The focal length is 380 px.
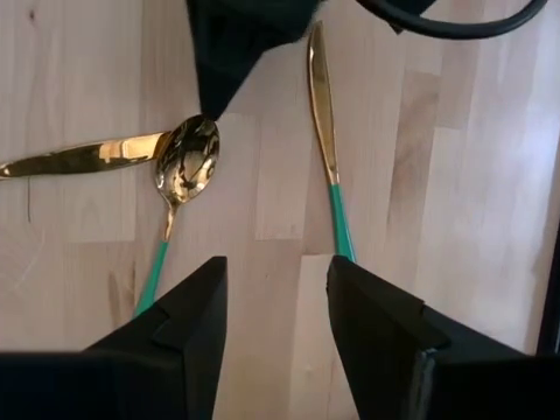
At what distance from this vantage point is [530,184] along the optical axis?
0.46 meters

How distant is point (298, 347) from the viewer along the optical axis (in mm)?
346

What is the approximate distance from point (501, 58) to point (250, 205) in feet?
1.02

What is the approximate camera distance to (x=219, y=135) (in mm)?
282

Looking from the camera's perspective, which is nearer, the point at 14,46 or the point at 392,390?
the point at 392,390

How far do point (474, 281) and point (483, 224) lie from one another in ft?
0.21

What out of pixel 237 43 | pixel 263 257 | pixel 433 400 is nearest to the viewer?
pixel 433 400

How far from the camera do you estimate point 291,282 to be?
1.088ft

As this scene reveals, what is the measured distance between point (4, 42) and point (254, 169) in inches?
7.23

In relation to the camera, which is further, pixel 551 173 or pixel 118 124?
pixel 551 173

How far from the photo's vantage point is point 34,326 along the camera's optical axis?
242 millimetres

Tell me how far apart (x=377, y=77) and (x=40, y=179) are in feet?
0.92

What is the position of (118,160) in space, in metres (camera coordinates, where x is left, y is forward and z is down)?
(0.111, 0.251, -0.034)

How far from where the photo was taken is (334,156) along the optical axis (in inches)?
13.04

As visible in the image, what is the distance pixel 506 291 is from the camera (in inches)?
18.62

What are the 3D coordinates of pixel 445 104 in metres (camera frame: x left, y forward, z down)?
(-0.159, 0.382, -0.103)

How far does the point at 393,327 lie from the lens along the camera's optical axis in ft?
0.23

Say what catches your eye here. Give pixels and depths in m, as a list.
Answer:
- knife (72, 158): 0.237 m
- spoon (184, 162): 0.271 m
